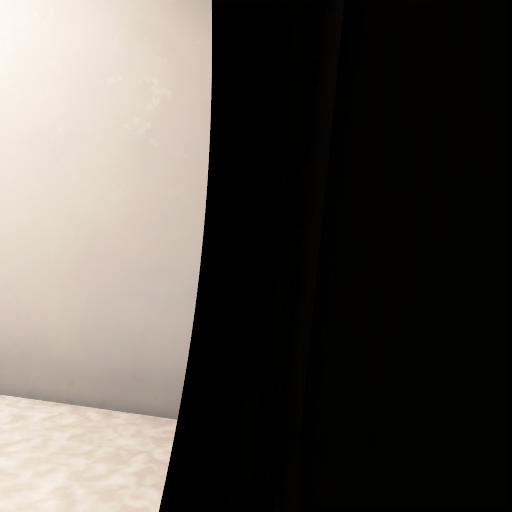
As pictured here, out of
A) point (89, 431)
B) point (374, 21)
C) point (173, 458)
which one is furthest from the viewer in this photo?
point (89, 431)

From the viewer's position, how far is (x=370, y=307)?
0.277 metres

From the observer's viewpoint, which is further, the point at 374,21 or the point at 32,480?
the point at 32,480

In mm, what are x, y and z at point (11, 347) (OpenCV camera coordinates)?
(-739, 277, 1342)

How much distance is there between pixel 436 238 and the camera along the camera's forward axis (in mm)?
154

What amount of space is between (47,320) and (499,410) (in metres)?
1.415

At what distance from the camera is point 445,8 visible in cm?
17.2

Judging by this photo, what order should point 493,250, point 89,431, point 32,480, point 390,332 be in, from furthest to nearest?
point 89,431 > point 32,480 > point 390,332 > point 493,250

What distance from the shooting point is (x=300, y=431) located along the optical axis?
1.254 m

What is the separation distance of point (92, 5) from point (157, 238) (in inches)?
27.85

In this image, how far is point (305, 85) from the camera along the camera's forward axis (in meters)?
0.146

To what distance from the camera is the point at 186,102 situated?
1.272m

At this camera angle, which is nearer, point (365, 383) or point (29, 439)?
point (365, 383)

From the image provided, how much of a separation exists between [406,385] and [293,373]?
1.117m

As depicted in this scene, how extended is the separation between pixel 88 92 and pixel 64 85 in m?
0.078

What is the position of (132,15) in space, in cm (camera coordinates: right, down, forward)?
(-35.7, -69.6, 128.4)

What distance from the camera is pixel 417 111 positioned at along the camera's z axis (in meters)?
0.202

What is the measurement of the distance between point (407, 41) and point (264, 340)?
23.3 cm

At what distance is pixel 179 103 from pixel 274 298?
1.289 m

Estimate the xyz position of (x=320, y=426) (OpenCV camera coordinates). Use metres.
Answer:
(0.083, 0.220, 0.574)

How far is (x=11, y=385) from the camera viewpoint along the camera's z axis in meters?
1.344

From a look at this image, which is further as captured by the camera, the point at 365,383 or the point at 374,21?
the point at 374,21

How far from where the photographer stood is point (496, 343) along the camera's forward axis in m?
0.100
